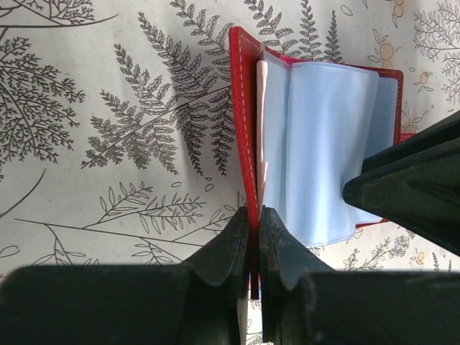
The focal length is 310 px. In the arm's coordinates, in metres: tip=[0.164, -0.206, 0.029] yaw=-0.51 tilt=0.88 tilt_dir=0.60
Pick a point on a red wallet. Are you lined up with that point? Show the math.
Red wallet: pixel (245, 47)
Where the gripper would land if it went straight down: (237, 206)
Offset right in the picture ≈ -0.019 m (measured parallel to the ground, though from here the point appears right of the landing spot)
Offset up in the picture ≈ 0.069 m
Picture right, in the arm's axes = (cos(yaw), sin(yaw)) = (cos(-0.51), sin(-0.51)) = (0.873, -0.488)
Picture up, in the arm's axes = (-sin(yaw), cos(yaw)) = (0.488, 0.873)
Move = offset right · picture right + offset up · picture up = -0.019 · (0.873, -0.488) + 0.069 · (0.488, 0.873) = (0.017, 0.070) m
New position = tip + move = (0.164, -0.206) + (0.017, 0.070) = (0.181, -0.136) m
Distance to move = √(0.017² + 0.070²) = 0.072 m
Lined up (within 0.02 m)? 0.072 ≥ 0.02, so no
